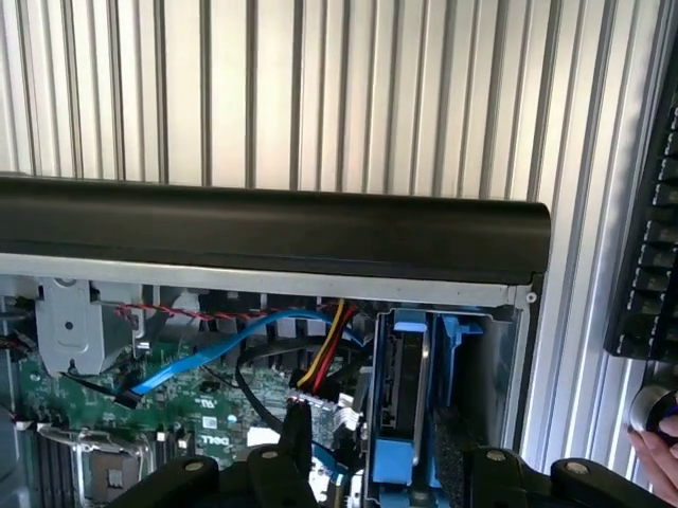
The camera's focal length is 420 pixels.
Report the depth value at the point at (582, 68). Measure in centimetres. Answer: Looks like 33.1 centimetres.
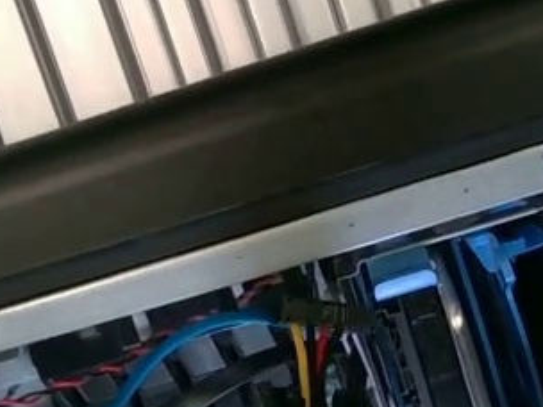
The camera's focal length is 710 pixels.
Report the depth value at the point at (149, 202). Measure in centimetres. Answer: Looks like 16.9 centimetres.
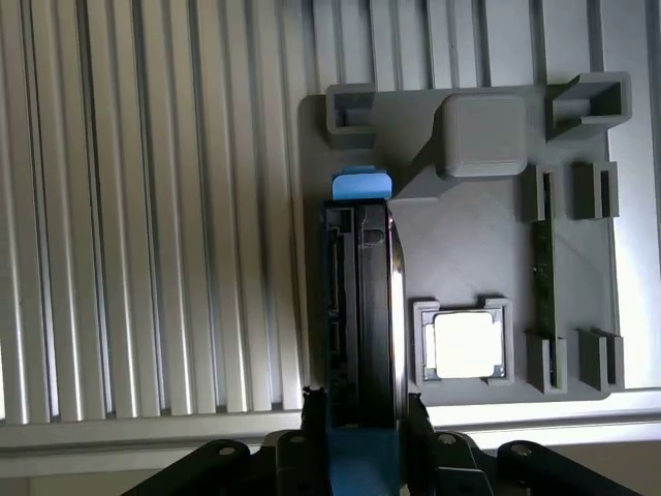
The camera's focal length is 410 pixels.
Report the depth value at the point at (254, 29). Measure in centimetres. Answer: Looks like 28.1 centimetres.
